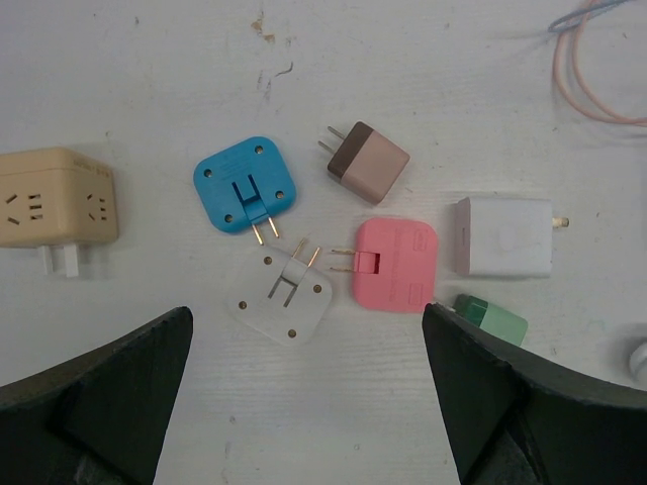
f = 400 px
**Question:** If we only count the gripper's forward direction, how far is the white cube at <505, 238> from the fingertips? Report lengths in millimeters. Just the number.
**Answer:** 94

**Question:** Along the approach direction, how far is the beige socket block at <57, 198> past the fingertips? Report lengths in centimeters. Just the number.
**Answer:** 10.0

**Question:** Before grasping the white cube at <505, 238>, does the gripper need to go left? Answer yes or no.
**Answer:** no

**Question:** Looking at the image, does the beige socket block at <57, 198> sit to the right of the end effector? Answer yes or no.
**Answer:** no

